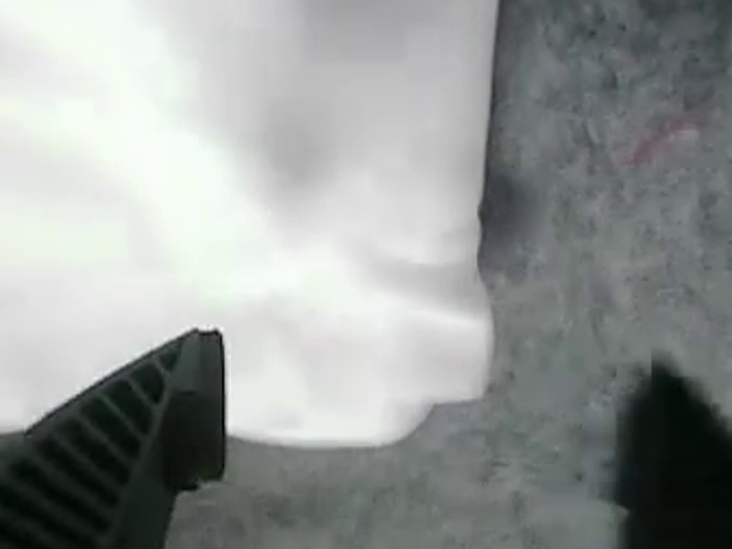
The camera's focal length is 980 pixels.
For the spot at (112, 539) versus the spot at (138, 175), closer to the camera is the spot at (112, 539).
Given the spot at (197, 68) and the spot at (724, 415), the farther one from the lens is the spot at (724, 415).
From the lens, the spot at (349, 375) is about 18.2 centimeters away.
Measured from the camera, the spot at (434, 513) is 20.2 centimeters away.
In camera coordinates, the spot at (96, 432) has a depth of 10.7 centimeters.
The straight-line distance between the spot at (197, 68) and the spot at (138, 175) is 2.2 centimeters.
